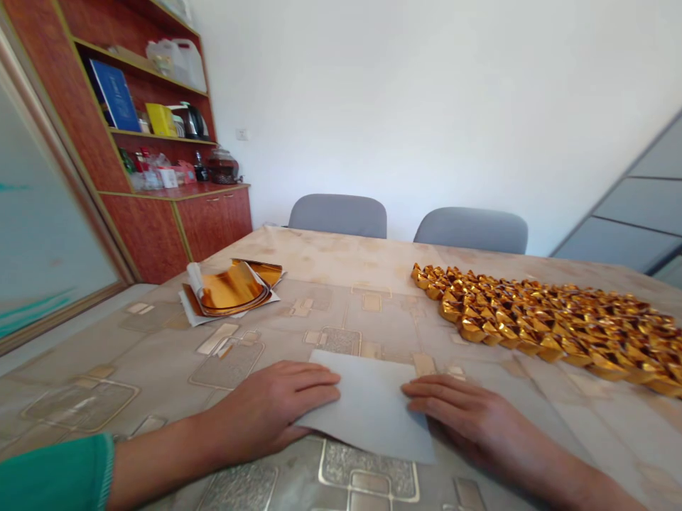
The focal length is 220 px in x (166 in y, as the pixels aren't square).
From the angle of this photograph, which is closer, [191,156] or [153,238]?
[153,238]

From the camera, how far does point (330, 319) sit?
1.300 feet

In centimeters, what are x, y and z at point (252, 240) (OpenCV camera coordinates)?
(-28.7, -6.5, 71.5)

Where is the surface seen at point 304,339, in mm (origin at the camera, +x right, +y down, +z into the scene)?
(-57, 173, 349)

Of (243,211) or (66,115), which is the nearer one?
(66,115)

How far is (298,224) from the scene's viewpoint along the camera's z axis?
88.3 centimetres

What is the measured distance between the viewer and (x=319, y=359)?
0.32m

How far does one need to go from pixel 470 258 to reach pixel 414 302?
39.9 cm

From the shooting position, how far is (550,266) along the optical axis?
0.76 meters

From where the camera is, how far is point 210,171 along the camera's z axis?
1.62 meters

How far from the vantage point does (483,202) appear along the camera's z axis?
5.535 ft

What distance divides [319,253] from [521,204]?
1829mm

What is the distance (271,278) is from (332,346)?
0.777 feet

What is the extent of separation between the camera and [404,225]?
1705 millimetres

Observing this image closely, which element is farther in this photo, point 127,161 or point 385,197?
point 385,197

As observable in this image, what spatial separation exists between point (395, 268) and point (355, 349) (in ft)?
1.10

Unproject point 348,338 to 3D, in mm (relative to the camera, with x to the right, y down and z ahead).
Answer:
(11, 175, 360)

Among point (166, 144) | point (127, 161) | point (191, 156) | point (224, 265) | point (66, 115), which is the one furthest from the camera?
point (191, 156)

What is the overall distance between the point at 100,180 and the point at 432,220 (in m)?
1.57

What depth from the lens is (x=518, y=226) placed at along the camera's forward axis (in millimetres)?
852

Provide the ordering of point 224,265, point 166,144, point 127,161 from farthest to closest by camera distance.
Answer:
1. point 166,144
2. point 127,161
3. point 224,265

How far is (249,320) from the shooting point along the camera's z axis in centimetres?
37.3

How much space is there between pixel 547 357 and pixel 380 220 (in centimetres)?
72.8
